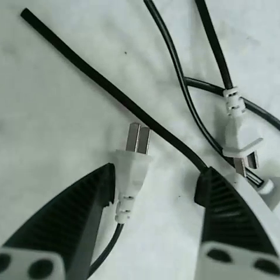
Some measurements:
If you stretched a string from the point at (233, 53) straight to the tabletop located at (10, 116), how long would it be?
14 centimeters
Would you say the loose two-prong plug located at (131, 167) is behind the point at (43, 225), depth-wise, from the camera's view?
Yes
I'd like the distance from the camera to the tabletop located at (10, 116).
14 centimeters
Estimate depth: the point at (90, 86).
15 centimeters
